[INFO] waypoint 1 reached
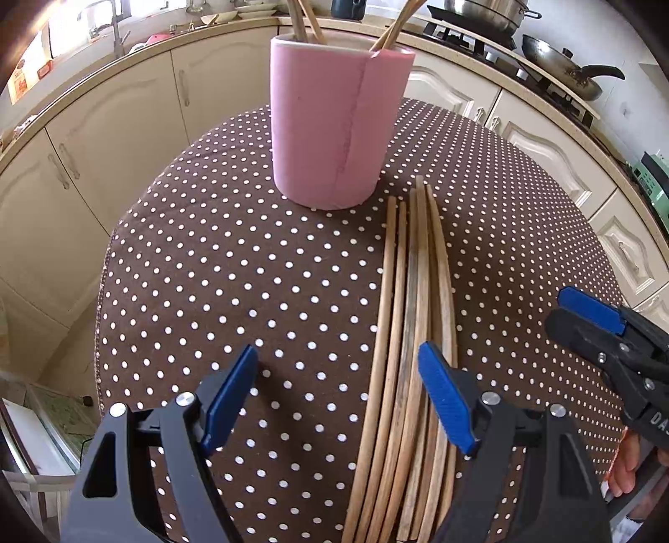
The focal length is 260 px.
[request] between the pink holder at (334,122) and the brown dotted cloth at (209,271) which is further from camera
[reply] brown dotted cloth
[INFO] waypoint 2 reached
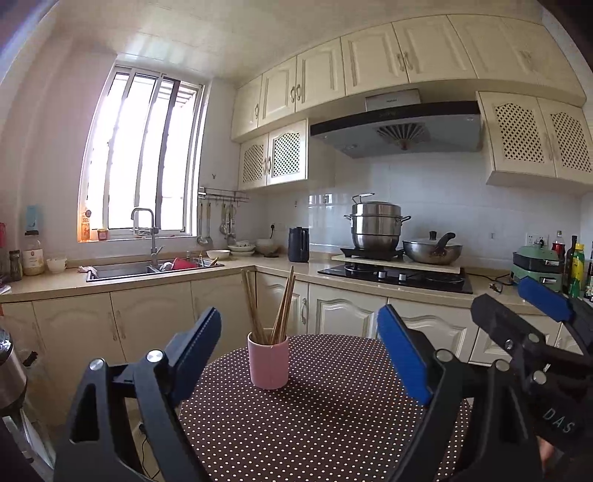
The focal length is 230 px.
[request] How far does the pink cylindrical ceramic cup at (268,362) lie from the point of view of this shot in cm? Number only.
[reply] 39.6
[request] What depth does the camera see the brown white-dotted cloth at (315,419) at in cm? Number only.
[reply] 32.0
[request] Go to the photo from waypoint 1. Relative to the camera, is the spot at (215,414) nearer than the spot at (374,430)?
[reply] Yes.
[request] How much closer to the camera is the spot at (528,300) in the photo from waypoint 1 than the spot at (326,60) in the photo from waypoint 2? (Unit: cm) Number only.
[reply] 95.5
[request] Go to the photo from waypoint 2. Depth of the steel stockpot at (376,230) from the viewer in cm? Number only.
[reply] 112.4
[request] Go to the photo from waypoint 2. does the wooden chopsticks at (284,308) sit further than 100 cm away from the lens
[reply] No.
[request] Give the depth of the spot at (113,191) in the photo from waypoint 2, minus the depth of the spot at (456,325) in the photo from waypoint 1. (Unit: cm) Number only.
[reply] 104.7
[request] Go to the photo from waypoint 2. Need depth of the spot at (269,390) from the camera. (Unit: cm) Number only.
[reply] 40.1
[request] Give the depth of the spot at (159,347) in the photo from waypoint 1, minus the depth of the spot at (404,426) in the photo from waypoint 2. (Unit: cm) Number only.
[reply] -15.6
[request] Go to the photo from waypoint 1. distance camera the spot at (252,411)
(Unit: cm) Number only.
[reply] 10.8
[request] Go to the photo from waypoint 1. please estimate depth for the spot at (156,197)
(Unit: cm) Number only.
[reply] 16.5
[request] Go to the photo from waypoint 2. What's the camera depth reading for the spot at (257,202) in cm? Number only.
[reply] 210.6
